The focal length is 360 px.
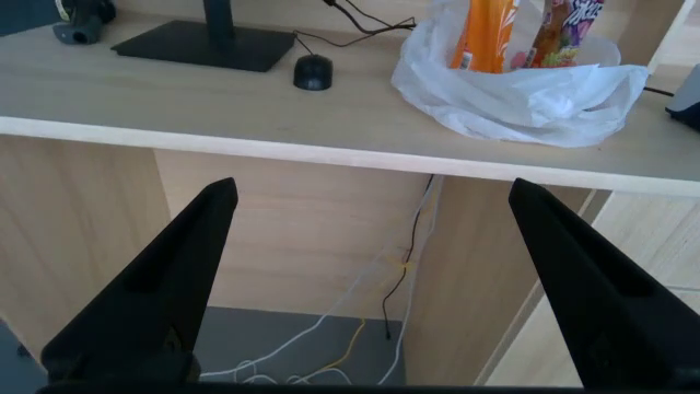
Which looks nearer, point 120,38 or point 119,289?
point 119,289

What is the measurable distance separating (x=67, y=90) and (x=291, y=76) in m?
0.259

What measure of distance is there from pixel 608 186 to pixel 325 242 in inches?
30.09

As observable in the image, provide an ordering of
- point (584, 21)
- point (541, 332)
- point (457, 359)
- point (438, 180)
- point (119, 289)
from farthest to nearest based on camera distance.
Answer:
1. point (438, 180)
2. point (457, 359)
3. point (541, 332)
4. point (584, 21)
5. point (119, 289)

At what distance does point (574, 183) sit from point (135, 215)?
866mm

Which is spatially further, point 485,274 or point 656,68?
point 656,68

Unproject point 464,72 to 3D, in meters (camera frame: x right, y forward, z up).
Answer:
(0.115, 0.368, 0.139)

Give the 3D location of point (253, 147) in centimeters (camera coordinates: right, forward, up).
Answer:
(-9.4, 34.1, 5.8)

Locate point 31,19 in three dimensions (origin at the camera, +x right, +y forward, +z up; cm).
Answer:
(-52.5, 58.2, 31.1)

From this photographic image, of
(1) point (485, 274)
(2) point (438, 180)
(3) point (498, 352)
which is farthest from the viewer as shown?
(2) point (438, 180)

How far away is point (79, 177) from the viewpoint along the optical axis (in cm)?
65.4

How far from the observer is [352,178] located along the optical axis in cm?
89.5

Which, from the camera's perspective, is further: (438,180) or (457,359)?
(438,180)

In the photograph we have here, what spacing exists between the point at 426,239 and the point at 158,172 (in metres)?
0.714

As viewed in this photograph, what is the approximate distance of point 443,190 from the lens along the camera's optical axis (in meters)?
0.874

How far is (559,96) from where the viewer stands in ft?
0.979

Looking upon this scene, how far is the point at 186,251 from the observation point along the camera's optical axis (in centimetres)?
9.2

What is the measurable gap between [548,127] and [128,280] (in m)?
0.388

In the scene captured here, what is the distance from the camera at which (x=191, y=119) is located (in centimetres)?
36.3

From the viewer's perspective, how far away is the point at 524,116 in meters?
0.319

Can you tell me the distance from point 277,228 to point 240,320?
1.314 feet

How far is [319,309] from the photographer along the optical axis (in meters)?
1.229

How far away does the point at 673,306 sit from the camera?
0.078m
